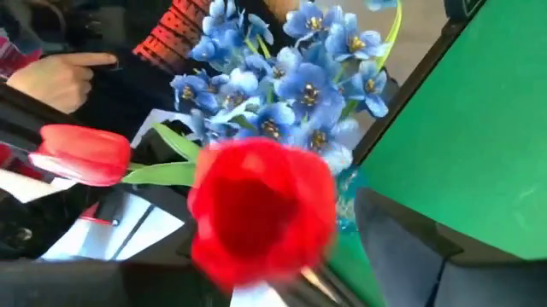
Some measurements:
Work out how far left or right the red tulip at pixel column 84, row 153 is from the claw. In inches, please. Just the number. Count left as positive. 4.6
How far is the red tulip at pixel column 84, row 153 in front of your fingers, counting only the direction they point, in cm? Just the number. 4.9
